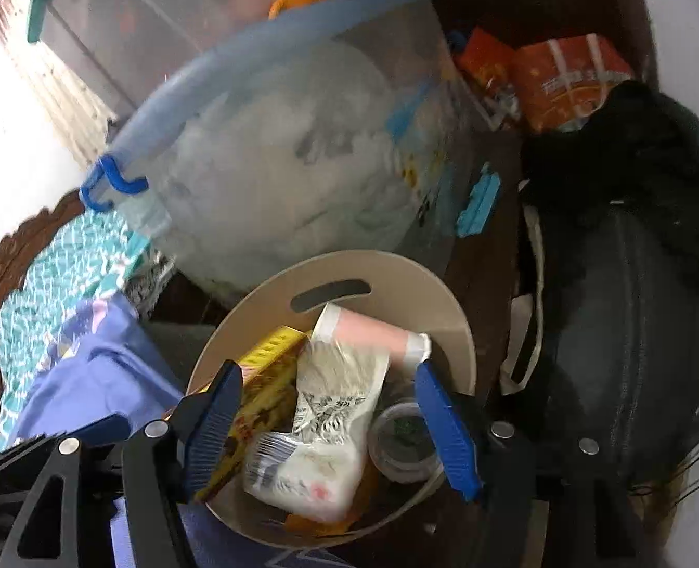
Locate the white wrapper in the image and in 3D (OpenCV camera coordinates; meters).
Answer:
(327, 423), at (-0.010, 0.070, 0.150)

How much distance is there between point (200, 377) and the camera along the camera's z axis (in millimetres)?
236

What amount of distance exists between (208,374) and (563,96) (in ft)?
2.782

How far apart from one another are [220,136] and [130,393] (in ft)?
0.782

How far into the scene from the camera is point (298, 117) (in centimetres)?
18.4

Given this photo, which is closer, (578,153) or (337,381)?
(337,381)

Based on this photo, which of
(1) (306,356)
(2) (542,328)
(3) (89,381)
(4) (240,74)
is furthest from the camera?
(2) (542,328)

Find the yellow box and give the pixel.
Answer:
(270, 366)

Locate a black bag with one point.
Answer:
(639, 330)

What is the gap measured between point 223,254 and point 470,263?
1.154 feet

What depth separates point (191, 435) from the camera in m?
0.070

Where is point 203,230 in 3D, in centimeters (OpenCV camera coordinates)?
(-14.8, -5.5, 29.9)

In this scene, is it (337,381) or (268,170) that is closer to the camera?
(337,381)

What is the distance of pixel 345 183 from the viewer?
0.235 m

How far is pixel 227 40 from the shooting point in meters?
0.126

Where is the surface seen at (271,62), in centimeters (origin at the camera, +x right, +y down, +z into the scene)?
(-4.0, -12.1, 14.0)

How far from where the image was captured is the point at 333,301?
28.4 cm

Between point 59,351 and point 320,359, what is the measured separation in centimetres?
57.4

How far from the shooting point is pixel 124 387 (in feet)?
0.794

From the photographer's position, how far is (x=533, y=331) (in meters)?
0.367
